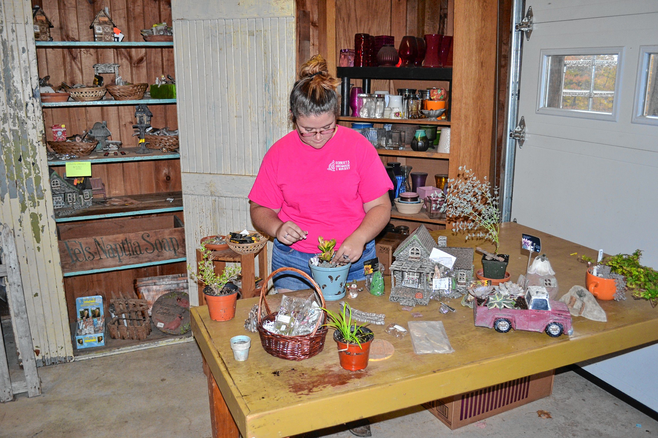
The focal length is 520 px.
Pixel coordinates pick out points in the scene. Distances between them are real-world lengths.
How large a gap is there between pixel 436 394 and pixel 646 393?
6.09 ft

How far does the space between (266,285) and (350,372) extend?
1.38ft

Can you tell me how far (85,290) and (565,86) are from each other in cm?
360

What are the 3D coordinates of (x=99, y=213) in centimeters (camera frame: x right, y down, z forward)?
(-151, -4, 343)

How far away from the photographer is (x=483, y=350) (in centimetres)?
165

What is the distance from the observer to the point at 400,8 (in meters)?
4.00

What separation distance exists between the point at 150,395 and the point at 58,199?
57.8 inches

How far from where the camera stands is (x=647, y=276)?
200 centimetres

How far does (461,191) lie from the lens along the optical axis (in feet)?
7.92

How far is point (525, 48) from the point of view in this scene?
10.8 ft

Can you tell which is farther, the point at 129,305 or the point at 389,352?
the point at 129,305

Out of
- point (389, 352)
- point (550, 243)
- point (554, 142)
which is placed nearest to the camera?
point (389, 352)

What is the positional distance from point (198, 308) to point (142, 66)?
251cm

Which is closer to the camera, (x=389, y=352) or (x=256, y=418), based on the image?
(x=256, y=418)

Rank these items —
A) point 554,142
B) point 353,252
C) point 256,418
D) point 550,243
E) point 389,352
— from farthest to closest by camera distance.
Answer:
1. point 554,142
2. point 550,243
3. point 353,252
4. point 389,352
5. point 256,418

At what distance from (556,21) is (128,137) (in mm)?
3007

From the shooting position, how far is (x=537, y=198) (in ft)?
10.9

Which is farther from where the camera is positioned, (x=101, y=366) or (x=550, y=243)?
(x=101, y=366)

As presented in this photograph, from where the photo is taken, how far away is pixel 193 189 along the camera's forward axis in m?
3.51

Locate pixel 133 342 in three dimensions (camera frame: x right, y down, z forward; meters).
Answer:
(-1.30, 0.82, 3.47)

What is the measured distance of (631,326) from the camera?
1.81 metres

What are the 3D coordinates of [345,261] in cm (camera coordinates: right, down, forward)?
(6, 16, 200)

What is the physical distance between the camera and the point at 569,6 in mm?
2982
